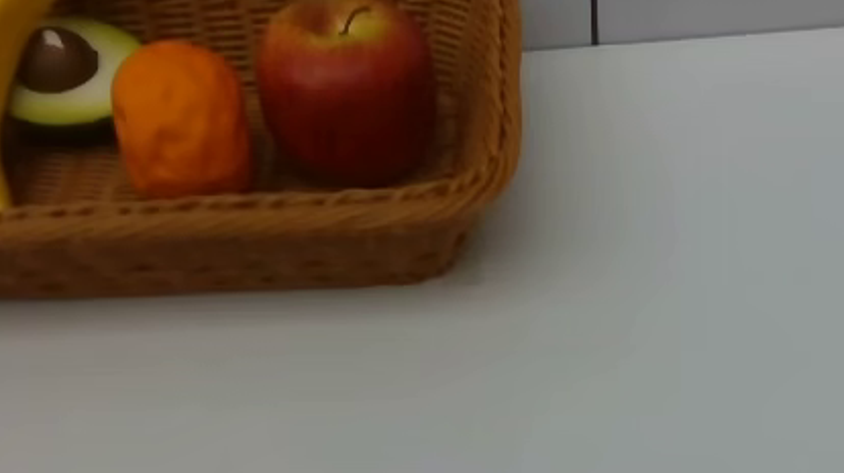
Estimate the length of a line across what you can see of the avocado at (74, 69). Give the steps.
Real span ≈ 6.2 cm
Edges: (52, 138), (90, 20)
Span in pixels = √((90 − 52)² + (138 − 20)²) = 124 px
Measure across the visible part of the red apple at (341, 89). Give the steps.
Real span ≈ 7.8 cm
Edges: (259, 89), (435, 89)
Span in pixels = 435 − 259 = 176 px
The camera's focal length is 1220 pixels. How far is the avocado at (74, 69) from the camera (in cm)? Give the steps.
Depth = focal length × real span ÷ span in pixels = 1220 × 6.2 ÷ 124 = 61.0 cm
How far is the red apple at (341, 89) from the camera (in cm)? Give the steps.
Depth = focal length × real span ÷ span in pixels = 1220 × 7.8 ÷ 176 = 54.1 cm
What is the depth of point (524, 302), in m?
0.54
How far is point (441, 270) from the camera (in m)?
0.55
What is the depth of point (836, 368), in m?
0.50
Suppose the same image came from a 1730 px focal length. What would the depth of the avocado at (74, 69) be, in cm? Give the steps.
Depth = focal length × real span ÷ span in pixels = 1730 × 6.2 ÷ 124 = 86.5 cm
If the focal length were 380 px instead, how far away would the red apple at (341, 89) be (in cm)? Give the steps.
Depth = focal length × real span ÷ span in pixels = 380 × 7.8 ÷ 176 = 16.8 cm
